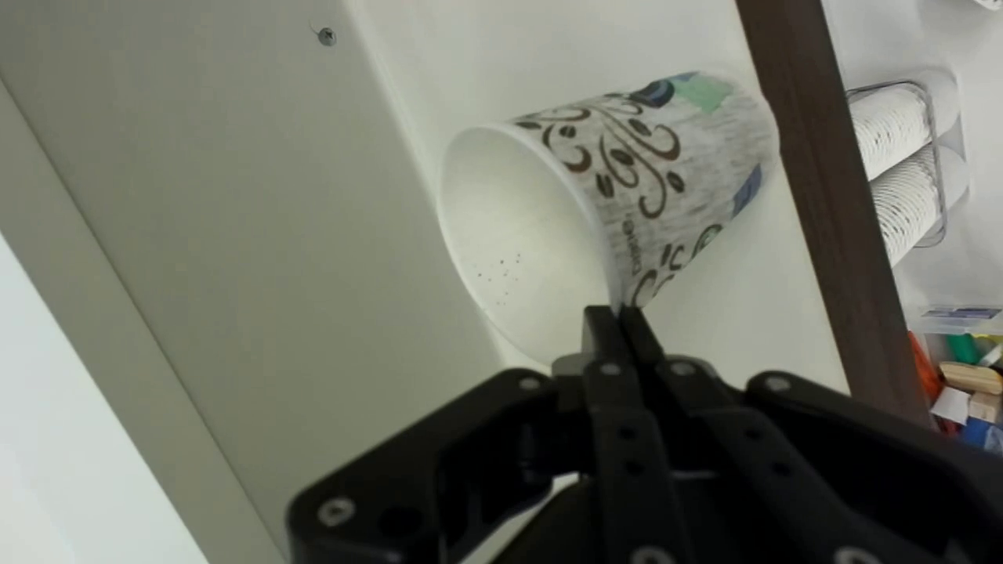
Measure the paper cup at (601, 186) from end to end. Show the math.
True size ≈ 12.9 cm
Endpoints: (463, 280), (744, 89)
Size in pixels = √((744 − 463)² + (280 − 89)²) = 340 px
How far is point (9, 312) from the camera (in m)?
0.32
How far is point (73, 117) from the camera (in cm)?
35.4
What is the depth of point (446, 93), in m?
0.40
